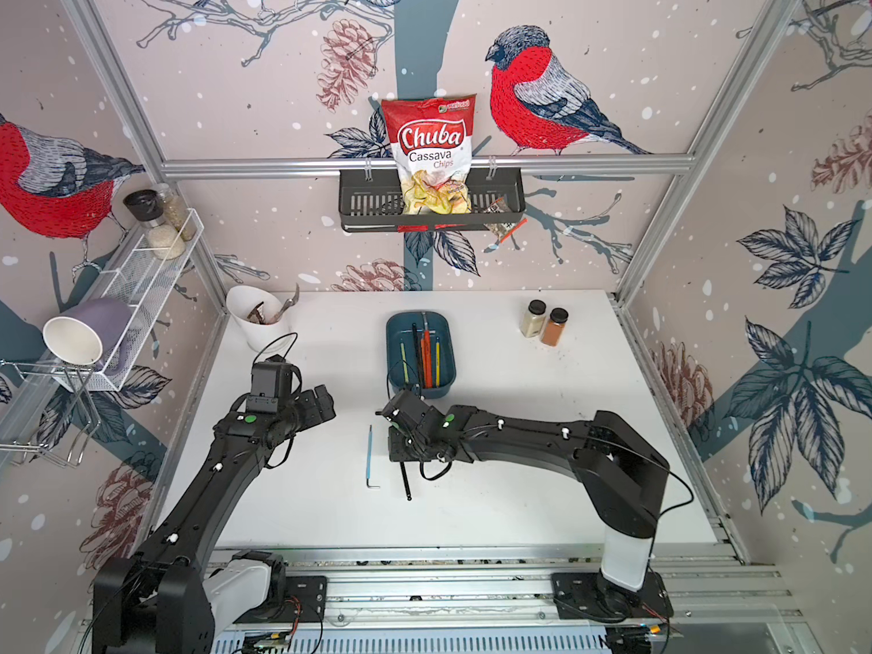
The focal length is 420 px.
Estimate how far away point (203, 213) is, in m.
1.062
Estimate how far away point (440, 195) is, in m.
0.883
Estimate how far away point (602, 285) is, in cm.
124.5
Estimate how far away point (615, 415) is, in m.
0.512
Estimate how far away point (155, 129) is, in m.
0.898
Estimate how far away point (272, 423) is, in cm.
60.4
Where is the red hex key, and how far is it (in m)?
(427, 338), 1.107 m
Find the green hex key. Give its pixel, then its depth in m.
(404, 357), 1.092 m
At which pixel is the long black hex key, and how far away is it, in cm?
(414, 324), 113.3 cm
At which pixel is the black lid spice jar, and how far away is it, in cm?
(147, 206), 79.1 cm
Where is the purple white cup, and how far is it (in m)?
(90, 330), 0.618 m
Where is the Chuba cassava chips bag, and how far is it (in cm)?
(431, 145), 82.3 cm
